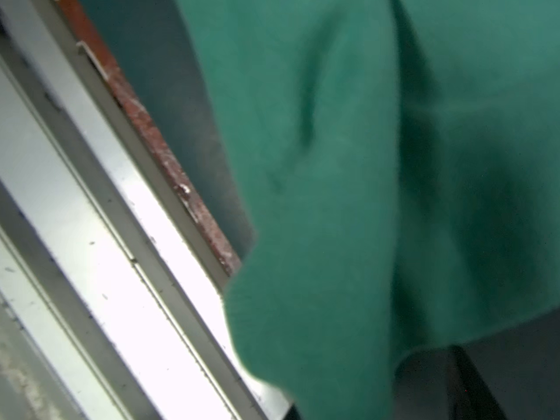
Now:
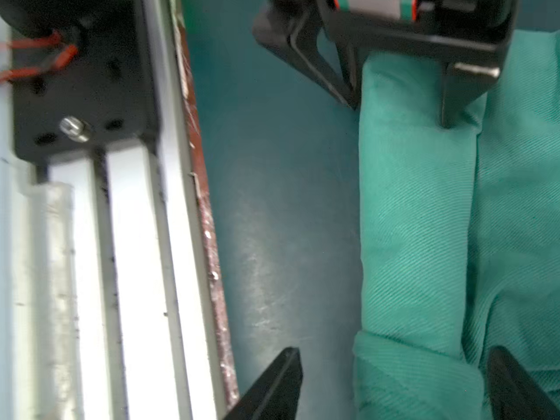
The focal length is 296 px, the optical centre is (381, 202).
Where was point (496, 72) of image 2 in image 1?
out of view
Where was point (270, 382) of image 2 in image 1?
on the gripper
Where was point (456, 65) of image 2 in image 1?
out of view
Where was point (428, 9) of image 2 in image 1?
out of view
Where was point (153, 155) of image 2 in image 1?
[1, 34]
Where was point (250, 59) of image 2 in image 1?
out of view
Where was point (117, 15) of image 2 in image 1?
out of view
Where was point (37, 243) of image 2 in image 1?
out of view
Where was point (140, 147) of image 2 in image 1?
out of view
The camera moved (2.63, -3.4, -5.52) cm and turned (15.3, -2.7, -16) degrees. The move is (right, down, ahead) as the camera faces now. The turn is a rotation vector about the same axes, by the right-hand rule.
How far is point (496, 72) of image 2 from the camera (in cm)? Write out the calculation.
In image 1: out of view, so can't triangulate
Estimated depth ≈ 11.0 cm
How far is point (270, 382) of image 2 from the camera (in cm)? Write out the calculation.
In image 1: it moves with the camera, so can't triangulate
Estimated depth ≈ 7.5 cm
